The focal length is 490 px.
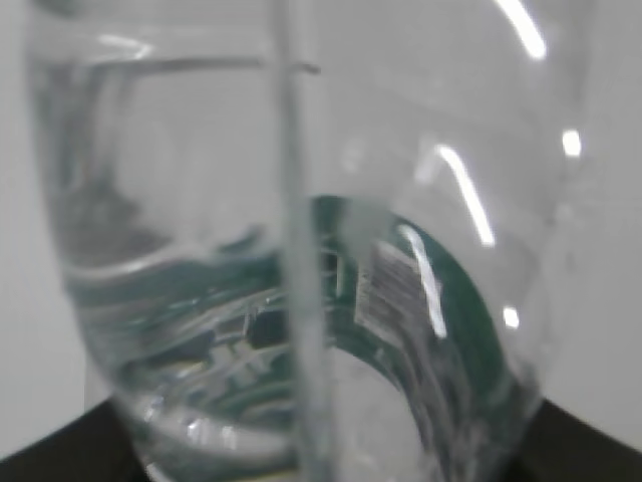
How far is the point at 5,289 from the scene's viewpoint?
325mm

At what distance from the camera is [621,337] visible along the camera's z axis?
288 millimetres

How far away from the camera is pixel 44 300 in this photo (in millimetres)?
361

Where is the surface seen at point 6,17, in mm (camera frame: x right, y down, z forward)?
(-219, -142, 342)

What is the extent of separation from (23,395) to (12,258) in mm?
92

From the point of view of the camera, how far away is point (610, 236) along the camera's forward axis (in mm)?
292

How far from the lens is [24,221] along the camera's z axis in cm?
34.9

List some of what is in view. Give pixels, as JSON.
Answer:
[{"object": "bottle", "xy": [200, 200]}]

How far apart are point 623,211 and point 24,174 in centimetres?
39.1

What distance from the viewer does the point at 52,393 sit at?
353 mm

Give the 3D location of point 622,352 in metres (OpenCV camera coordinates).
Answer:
(0.173, 0.075, 0.287)

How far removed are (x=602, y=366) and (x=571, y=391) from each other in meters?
0.03

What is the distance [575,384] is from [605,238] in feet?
0.28

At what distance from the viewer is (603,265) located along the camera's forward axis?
0.29 metres

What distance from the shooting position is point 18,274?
33.8 centimetres
